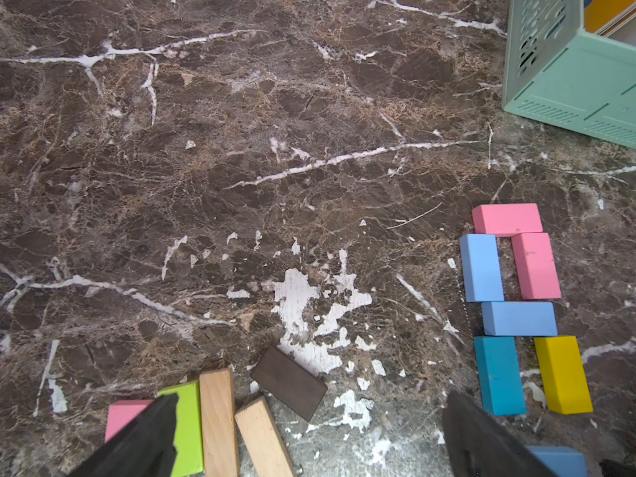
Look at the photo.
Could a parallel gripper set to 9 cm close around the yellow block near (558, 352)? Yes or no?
yes
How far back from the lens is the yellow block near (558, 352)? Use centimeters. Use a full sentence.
The camera sees the yellow block near (558, 352) at a depth of 25.5 cm.
